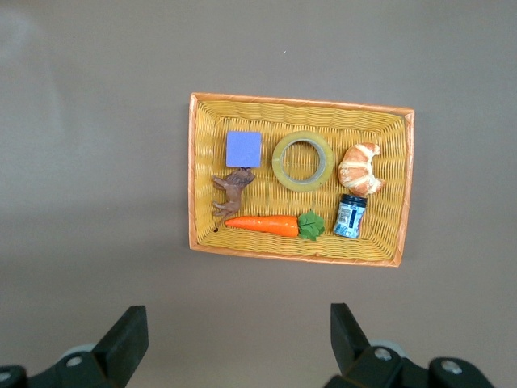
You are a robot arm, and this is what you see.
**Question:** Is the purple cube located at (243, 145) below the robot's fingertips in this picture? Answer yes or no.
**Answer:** No.

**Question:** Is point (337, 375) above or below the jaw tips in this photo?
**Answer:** Below.

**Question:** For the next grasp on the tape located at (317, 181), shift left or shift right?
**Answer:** Right.

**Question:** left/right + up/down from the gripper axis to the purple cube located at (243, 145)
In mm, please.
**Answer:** Left by 15 mm / up by 102 mm.

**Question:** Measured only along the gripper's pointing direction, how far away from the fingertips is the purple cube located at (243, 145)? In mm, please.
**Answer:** 391 mm.

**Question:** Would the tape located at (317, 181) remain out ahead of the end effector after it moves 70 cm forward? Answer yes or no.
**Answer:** No.

